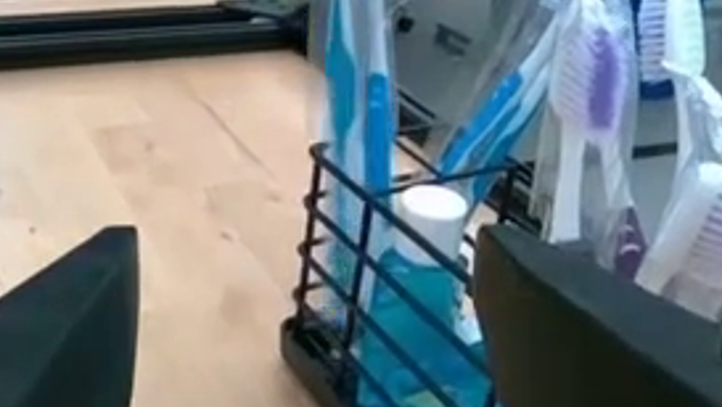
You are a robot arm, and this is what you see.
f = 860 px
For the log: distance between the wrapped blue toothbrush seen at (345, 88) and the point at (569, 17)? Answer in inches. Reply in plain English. Around 5.1 in, point to point.
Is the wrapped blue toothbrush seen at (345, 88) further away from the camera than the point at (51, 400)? Yes.
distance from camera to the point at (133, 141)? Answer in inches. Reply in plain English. That's 20.8 in.
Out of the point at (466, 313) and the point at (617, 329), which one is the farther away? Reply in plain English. The point at (466, 313) is the farther one.
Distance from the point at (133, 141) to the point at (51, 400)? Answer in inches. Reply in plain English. I get 18.8 in.
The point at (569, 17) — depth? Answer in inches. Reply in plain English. Roughly 7.9 in.
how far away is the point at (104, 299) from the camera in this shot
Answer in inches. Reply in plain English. That's 3.2 in.
